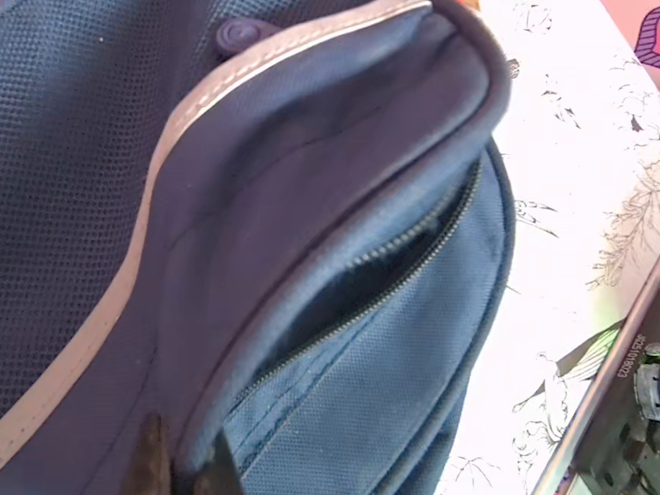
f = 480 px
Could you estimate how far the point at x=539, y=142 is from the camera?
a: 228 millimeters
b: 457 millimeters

b

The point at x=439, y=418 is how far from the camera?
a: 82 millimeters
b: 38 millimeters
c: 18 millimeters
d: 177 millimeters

d

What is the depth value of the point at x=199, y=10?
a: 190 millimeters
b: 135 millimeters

b

